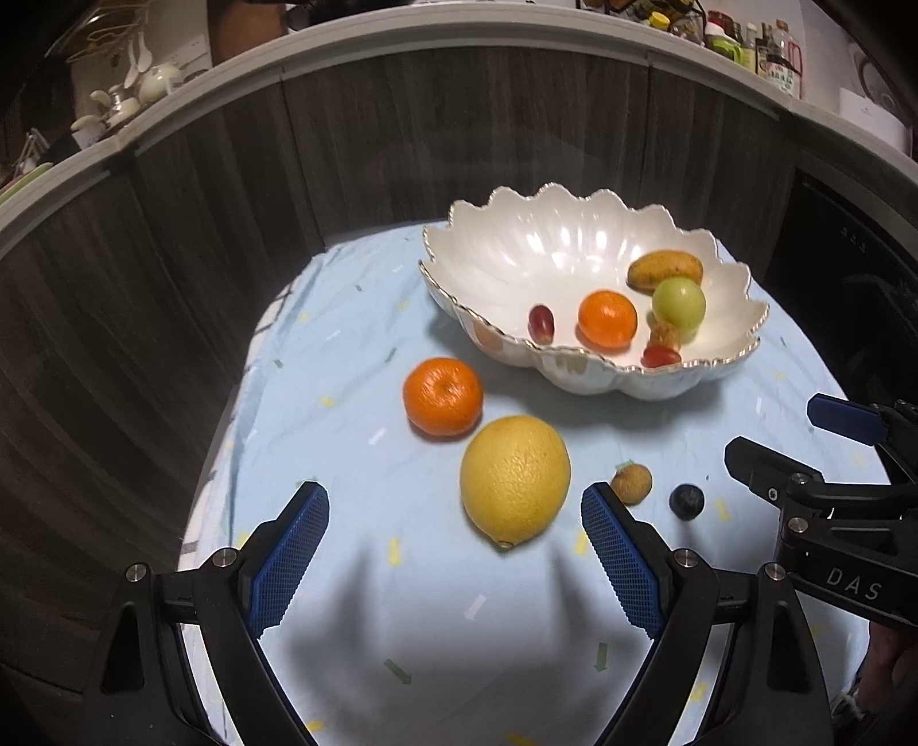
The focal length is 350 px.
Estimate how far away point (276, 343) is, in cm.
27.9
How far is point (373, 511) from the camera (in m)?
0.184
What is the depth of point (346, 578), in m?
0.158
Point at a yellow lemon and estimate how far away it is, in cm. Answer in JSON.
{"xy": [514, 479], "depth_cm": 14.5}
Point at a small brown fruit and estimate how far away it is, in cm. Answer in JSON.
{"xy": [631, 484], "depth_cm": 16.8}
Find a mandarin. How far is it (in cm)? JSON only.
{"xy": [442, 395], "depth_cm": 19.6}
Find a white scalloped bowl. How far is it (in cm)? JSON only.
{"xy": [505, 252], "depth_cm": 32.8}
